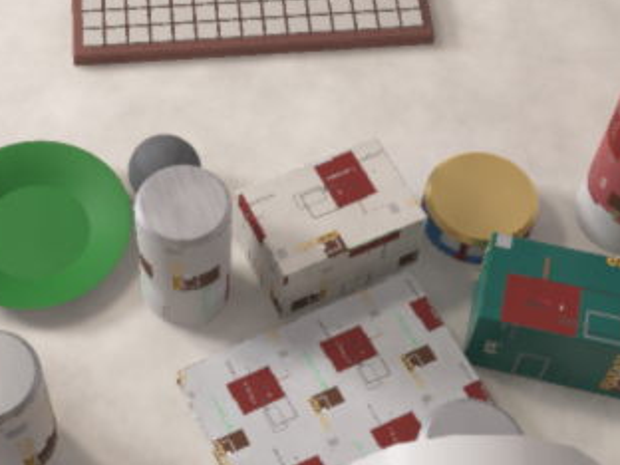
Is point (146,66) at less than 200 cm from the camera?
yep

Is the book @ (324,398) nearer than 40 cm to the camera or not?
nope

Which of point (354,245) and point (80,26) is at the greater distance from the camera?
point (80,26)

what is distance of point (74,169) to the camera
101.4 cm

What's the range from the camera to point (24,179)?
101.3 cm

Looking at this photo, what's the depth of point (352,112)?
107.3 cm

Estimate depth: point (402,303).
96.3 cm

